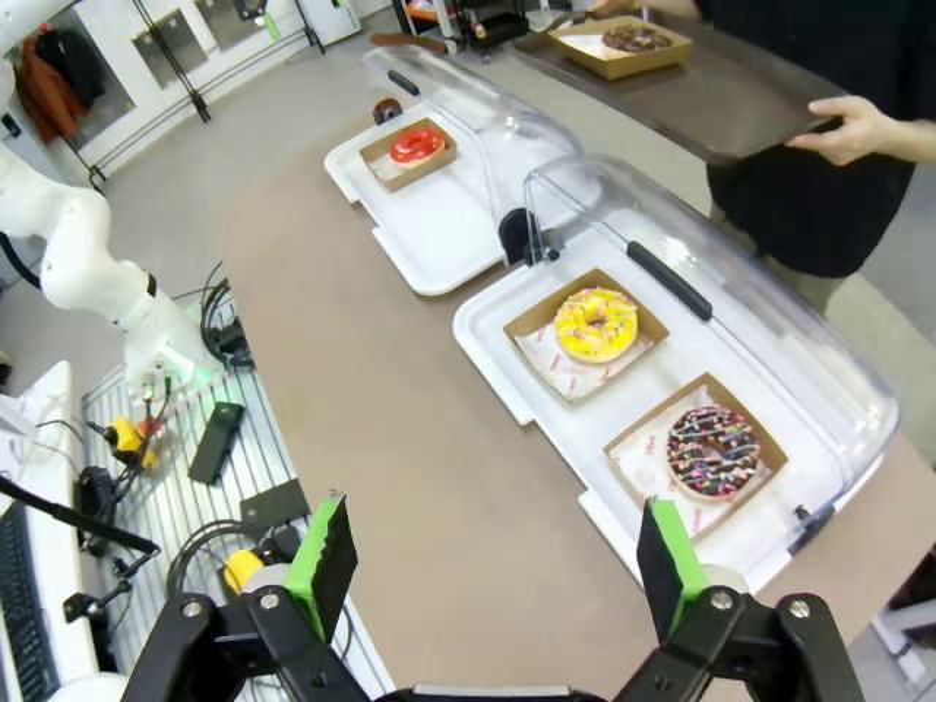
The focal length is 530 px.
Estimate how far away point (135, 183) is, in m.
2.995
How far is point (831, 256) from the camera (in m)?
0.638
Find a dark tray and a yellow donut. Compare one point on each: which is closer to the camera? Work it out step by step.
Dark tray: pixel (736, 101), depth ≈ 46.5 cm
Yellow donut: pixel (595, 322), depth ≈ 58.5 cm
Compare the depths: 46.5 < 58.5
Closer to the camera: dark tray
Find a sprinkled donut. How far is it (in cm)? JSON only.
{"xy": [712, 449], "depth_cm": 46.9}
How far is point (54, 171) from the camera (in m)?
2.604
